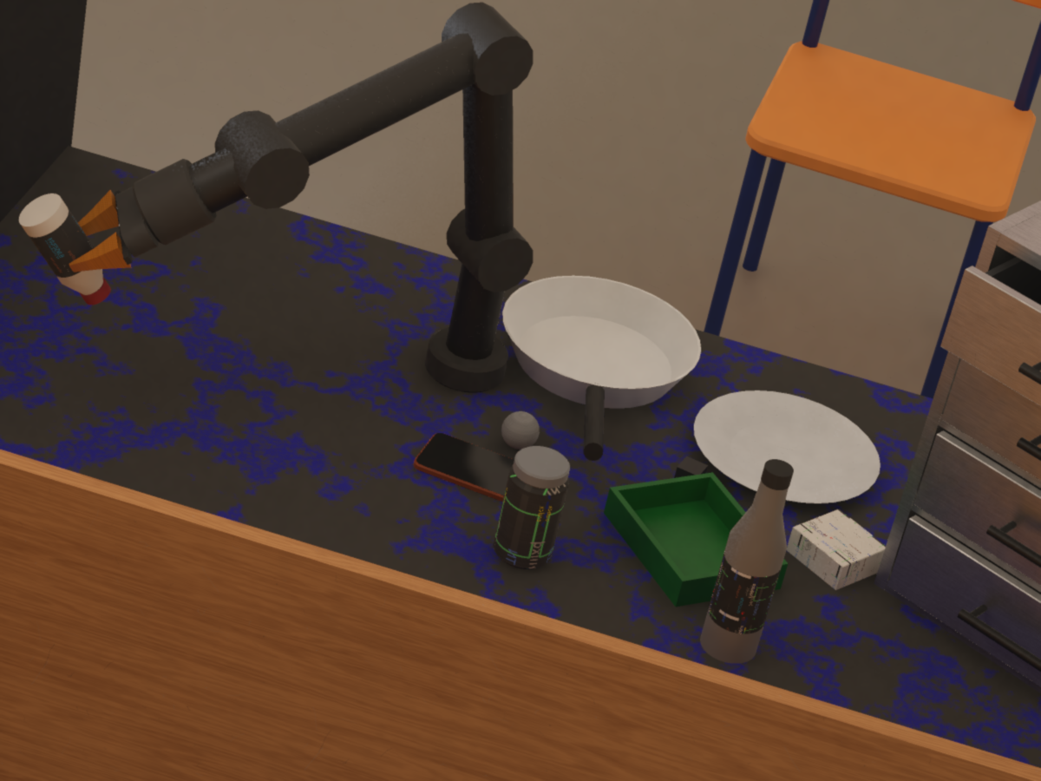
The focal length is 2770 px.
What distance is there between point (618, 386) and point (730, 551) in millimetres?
489

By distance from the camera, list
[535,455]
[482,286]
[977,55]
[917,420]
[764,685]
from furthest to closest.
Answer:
[977,55] > [917,420] > [482,286] > [535,455] > [764,685]

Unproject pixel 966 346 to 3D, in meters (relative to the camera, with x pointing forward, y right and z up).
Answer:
(2.770, 0.447, 0.044)

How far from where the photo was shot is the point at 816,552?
302.3 cm

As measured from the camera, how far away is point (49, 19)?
3284 mm

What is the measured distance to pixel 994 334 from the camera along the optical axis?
2742 millimetres

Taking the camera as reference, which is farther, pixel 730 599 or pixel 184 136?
pixel 184 136

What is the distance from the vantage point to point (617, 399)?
126.50 inches

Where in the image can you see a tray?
(678, 531)

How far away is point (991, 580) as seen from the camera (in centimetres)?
291.2

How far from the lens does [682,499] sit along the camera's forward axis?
309.0cm

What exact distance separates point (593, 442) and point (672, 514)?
12.7cm

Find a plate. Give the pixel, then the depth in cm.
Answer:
(790, 436), 324.4 cm

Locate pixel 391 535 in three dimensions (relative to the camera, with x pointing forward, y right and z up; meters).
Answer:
(2.950, -0.137, -0.155)

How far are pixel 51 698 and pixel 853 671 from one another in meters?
0.835

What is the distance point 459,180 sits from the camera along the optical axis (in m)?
5.127

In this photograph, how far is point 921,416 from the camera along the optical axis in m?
3.342

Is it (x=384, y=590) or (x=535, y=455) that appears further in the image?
(x=535, y=455)

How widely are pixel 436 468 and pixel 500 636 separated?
58.2cm
